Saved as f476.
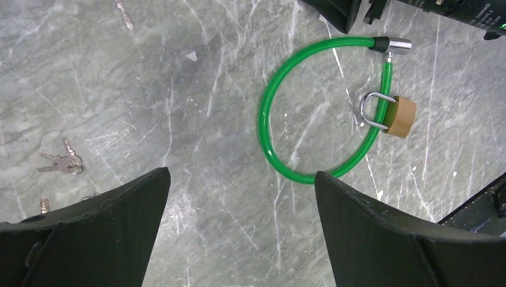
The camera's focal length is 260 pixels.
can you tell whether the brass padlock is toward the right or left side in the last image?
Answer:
right
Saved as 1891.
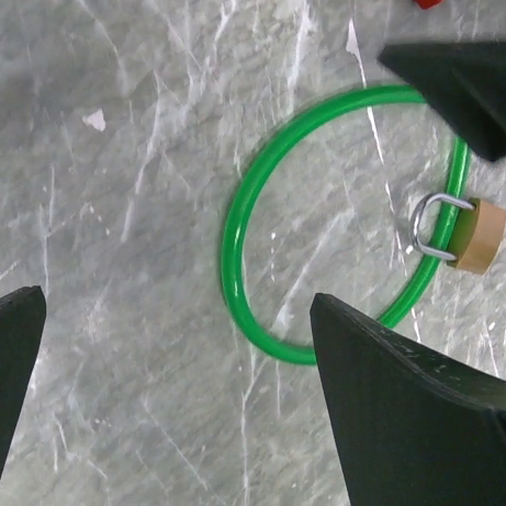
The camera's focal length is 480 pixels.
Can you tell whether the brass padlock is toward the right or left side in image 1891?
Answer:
right
